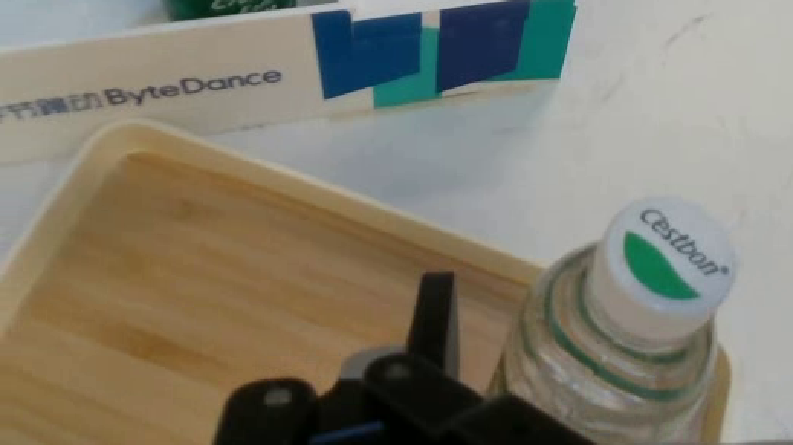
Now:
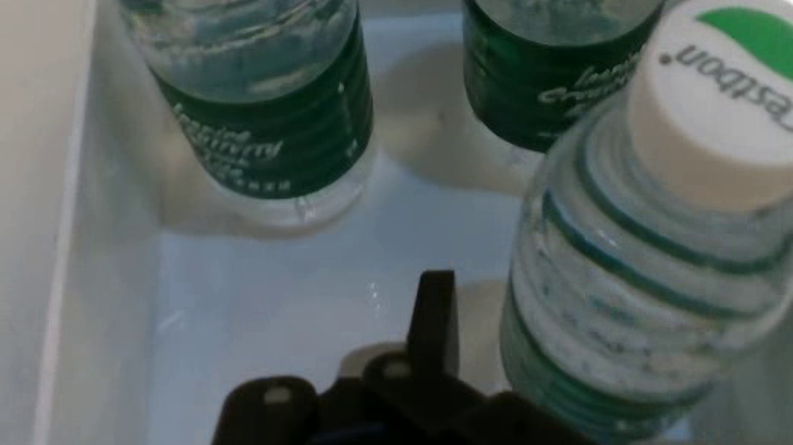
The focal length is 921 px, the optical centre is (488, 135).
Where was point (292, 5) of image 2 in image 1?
out of view
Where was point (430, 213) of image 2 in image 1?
out of view
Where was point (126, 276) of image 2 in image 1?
out of view
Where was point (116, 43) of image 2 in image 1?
out of view
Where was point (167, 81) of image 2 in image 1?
out of view
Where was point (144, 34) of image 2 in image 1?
out of view
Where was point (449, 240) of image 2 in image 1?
out of view
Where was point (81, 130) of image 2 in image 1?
out of view
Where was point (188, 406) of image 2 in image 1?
out of view
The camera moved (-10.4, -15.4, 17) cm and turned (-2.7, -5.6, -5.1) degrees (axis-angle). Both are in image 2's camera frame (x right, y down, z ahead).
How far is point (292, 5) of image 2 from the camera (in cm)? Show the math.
Same point in image 1: out of view, so can't triangulate
Depth by eye ≈ 22.0 cm
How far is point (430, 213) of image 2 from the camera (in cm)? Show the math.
Same point in image 1: out of view, so can't triangulate
Depth by eye ≈ 33.1 cm
